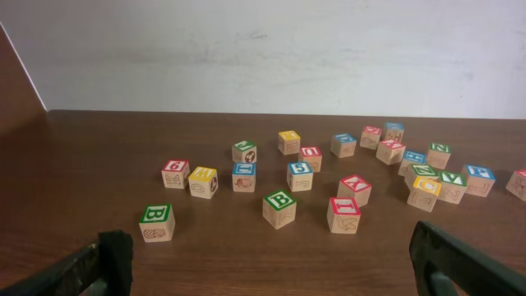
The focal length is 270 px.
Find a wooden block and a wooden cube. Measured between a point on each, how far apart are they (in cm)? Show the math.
Wooden block: at (158, 220), depth ≈ 29.2 cm
Wooden cube: at (278, 201), depth ≈ 32.0 cm
Offset across the image ≈ 13.4 cm
Depth offset = 32.0 − 29.2 = 2.8 cm
Distance = √(offset across the image² + depth offset²) = √(13.4² + 2.8²) = 13.7 cm
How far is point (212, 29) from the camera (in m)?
0.544
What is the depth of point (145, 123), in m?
0.581
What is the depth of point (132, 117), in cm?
61.2
